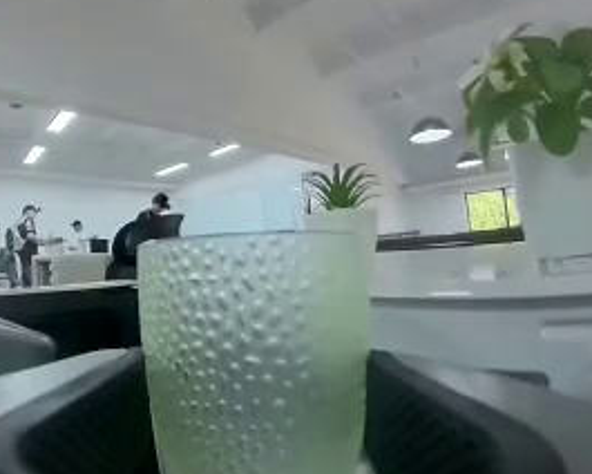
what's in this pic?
A pale green bumpy cup sits between dark gripper jaws, with potted plants and a few people behind it in a bright white room.
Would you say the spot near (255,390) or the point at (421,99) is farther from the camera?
the point at (421,99)
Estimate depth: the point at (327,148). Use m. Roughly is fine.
4.9 m
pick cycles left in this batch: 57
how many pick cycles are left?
57 pick cycles
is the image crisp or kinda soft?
soft and a bit blurry
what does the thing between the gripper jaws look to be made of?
textured glass or clear plastic
